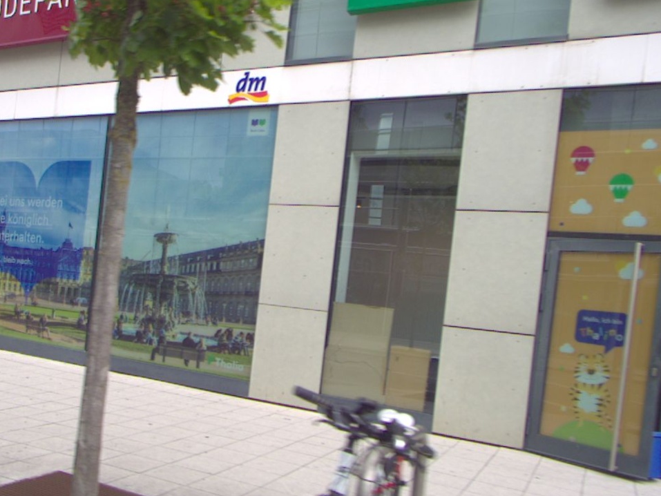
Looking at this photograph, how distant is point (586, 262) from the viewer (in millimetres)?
7325

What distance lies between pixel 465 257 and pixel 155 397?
393 centimetres

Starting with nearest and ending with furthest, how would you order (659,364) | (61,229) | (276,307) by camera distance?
(659,364) → (276,307) → (61,229)

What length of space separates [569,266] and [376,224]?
13.7ft

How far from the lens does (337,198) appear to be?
841cm

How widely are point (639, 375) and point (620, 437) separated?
0.59 metres

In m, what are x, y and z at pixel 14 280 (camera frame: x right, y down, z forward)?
(-5.14, 0.47, 10.46)

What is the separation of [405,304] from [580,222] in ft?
12.5

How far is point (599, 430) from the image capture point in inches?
275

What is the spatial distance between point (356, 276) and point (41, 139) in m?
5.49

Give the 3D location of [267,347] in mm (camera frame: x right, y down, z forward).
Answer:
(-800, 1199, 8545)

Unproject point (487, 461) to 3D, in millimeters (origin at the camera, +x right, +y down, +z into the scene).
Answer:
(1480, 1978, 6750)

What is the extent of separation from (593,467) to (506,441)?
0.84m

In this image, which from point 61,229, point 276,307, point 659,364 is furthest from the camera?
point 61,229

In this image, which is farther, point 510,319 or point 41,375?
point 41,375

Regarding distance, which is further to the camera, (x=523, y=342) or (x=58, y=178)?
(x=58, y=178)

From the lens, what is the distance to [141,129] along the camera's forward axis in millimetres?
3388

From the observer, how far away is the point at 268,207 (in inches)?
348

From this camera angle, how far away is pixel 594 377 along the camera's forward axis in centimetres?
711

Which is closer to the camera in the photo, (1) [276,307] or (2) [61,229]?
(1) [276,307]

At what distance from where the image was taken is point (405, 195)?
10.9 metres

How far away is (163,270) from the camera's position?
9424mm

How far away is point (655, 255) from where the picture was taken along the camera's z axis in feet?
22.7
